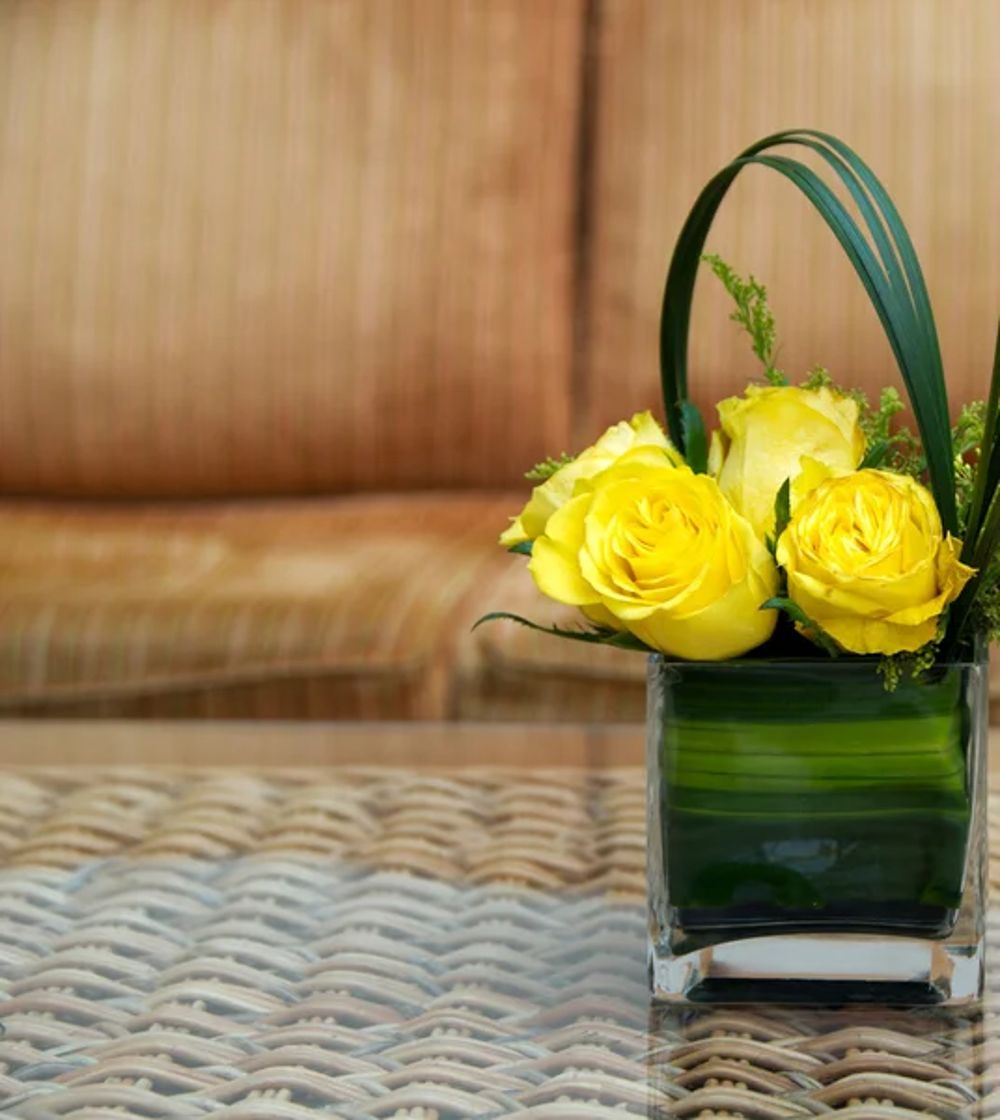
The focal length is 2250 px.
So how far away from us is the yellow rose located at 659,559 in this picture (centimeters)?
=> 66.0 centimeters.
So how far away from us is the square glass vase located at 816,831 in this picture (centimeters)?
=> 69.0 centimeters.
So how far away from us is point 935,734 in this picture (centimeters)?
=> 68.6 centimeters.
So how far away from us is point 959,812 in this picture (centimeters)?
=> 69.2 centimeters.
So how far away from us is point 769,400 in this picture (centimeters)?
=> 69.8 centimeters.
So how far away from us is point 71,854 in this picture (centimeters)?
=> 88.0 centimeters.
